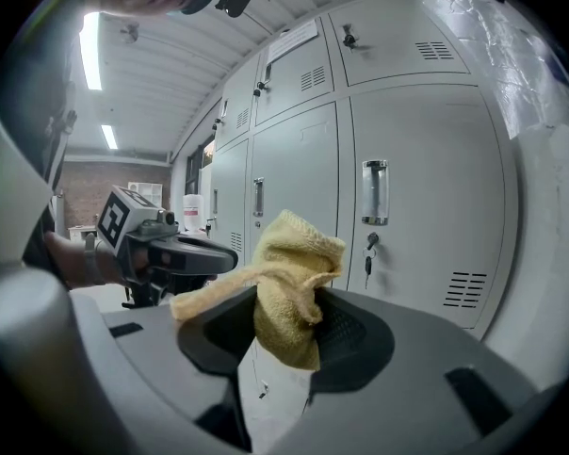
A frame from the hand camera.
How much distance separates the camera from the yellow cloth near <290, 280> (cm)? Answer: 7.9 cm
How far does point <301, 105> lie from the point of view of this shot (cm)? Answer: 27.6 cm
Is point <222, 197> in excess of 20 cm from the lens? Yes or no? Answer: yes
